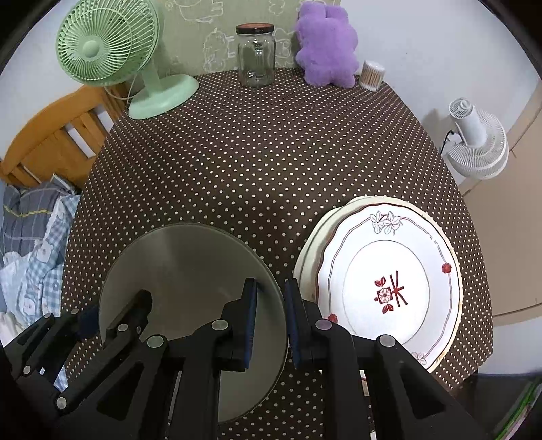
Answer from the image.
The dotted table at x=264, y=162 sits 27 centimetres from the camera.
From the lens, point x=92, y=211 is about 24 centimetres away.
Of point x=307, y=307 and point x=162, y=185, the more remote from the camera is point x=162, y=185.
